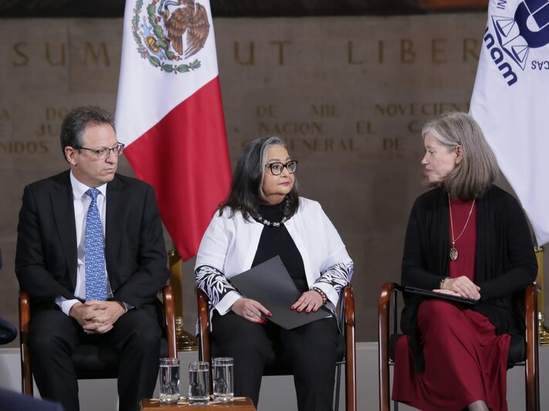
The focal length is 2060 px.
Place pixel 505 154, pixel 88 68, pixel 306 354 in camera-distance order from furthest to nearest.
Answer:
pixel 88 68 > pixel 505 154 > pixel 306 354

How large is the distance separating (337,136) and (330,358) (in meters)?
5.68

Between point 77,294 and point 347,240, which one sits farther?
point 347,240

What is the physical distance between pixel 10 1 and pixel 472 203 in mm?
5384

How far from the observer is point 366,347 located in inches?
432

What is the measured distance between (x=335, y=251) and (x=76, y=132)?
1.33m

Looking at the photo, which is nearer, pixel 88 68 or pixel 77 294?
pixel 77 294

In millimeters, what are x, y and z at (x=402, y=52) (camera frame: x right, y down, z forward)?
(874, -1042, 14032)

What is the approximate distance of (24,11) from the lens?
13.9 metres

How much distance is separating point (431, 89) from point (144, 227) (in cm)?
516

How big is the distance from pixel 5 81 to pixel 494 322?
590cm

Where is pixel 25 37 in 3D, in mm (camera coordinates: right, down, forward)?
(-1681, -1138, 13912)

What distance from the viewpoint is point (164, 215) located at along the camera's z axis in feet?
35.5

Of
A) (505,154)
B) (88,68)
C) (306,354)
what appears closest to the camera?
(306,354)

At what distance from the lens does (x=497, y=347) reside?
866cm

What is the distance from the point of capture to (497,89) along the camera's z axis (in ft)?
35.2

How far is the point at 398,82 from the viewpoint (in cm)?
1409

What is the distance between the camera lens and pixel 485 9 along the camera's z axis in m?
14.0

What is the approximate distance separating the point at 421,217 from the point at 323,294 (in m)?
0.83

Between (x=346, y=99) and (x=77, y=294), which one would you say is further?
(x=346, y=99)

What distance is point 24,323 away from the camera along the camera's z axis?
8585 mm

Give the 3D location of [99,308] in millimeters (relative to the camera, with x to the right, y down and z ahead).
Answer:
(-732, 431, 8632)

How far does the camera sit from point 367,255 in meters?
14.3
